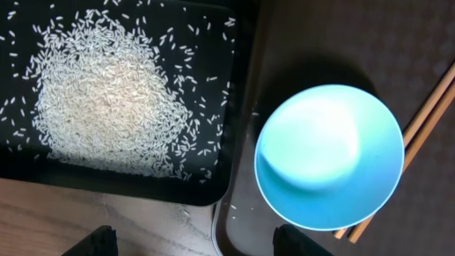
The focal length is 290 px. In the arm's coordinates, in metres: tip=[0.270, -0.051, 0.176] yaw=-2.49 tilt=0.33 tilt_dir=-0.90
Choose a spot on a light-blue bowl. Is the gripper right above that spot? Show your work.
Light-blue bowl: at (328, 160)
Where the gripper would land: (193, 151)
Error right in the picture ≈ 0.130 m
Error up in the picture ≈ -0.008 m
Picture right, in the arm's axes = (cos(yaw), sin(yaw)) = (cos(-2.49), sin(-2.49)) = (-0.795, -0.606)
Picture up, in the arm's axes = (-sin(yaw), cos(yaw)) = (0.606, -0.795)
Move = error right * picture right + error up * picture up = 0.130 * (-0.795, -0.606) + (-0.008) * (0.606, -0.795) = (-0.108, -0.072) m
New position = tip + move = (0.270, -0.051) + (-0.108, -0.072) = (0.162, -0.123) m
Distance to move = sqrt((-0.108)^2 + (-0.072)^2) = 0.130 m
Lined up (within 0.02 m)? 0.130 >= 0.02, so no
